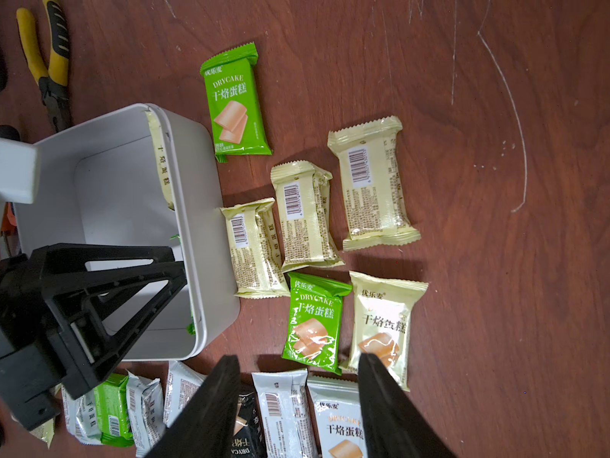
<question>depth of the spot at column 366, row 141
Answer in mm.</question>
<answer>That's 184 millimetres.</answer>
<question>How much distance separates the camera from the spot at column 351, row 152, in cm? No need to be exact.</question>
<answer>Maybe 19 centimetres.</answer>
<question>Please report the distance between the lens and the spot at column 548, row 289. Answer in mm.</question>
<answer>It's 176 millimetres away.</answer>
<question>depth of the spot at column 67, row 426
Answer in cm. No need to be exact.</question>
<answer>Its depth is about 31 centimetres.</answer>
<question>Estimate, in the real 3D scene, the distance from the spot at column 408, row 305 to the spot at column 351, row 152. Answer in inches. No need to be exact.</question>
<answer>I'd say 4 inches.</answer>
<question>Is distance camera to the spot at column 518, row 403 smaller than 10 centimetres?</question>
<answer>No.</answer>
